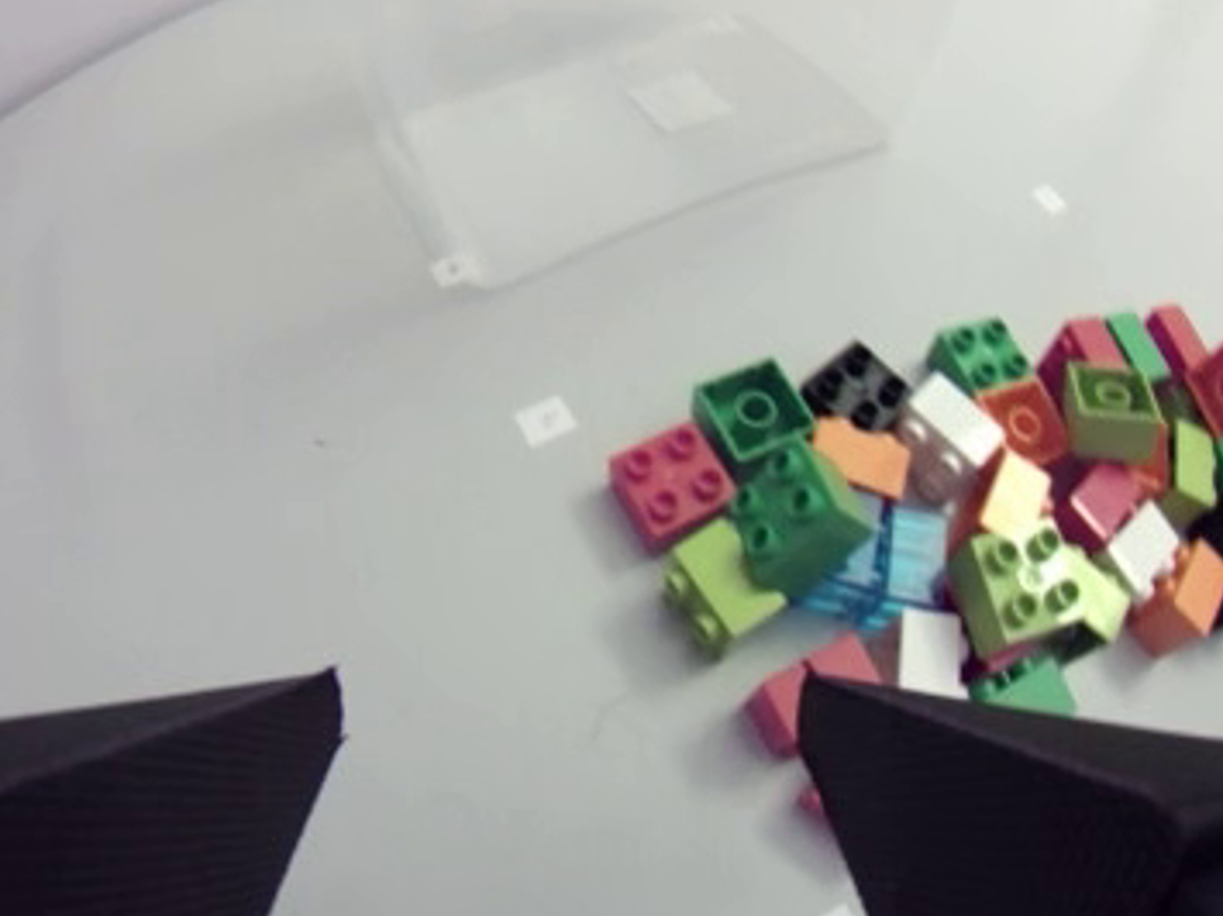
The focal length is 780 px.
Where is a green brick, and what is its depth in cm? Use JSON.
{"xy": [800, 525], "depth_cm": 20.5}
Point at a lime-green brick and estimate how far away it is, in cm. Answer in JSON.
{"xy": [711, 594], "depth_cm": 21.7}
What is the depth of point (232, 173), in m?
0.36
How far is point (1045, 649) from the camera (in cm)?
23.0
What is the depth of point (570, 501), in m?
0.27
